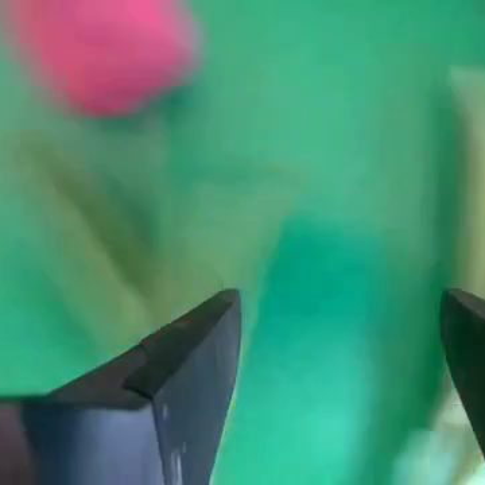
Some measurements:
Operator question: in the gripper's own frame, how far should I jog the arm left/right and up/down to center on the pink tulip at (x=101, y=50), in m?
Left by 0.06 m / up by 0.06 m.

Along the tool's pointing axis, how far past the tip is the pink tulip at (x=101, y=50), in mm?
Approximately 23 mm.

